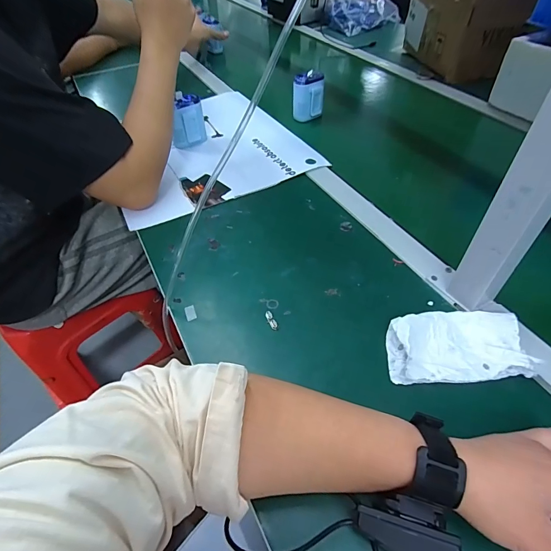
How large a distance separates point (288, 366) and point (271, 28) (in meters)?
1.471

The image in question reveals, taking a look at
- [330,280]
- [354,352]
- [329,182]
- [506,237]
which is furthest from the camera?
[329,182]

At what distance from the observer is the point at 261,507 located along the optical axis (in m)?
0.285

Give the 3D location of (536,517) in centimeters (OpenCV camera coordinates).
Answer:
(17.0, 15.8, 22.8)

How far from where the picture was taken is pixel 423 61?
0.930 m

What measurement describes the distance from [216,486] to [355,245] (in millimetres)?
344

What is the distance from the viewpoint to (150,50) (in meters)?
0.533

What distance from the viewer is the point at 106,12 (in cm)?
75.9

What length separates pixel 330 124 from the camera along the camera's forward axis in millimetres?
1139

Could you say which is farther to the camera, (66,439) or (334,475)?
(334,475)

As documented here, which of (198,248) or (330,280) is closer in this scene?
(330,280)

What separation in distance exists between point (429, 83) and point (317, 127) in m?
0.388

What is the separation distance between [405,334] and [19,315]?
66.9 cm

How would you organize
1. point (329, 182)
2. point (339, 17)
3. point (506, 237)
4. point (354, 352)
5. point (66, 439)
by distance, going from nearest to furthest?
point (66, 439) < point (506, 237) < point (354, 352) < point (329, 182) < point (339, 17)

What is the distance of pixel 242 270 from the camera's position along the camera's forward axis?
0.461m

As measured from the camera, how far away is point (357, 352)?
1.232ft

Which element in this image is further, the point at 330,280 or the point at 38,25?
the point at 38,25

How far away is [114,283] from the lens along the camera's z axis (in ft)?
2.347

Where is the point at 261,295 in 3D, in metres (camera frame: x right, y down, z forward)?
(-0.017, 0.025, 0.431)

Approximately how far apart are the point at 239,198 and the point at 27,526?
0.481 m

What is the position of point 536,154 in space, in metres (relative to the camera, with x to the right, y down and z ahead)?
(0.208, -0.096, 0.278)

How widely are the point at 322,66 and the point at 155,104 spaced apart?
1025mm

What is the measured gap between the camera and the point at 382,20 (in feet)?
3.933
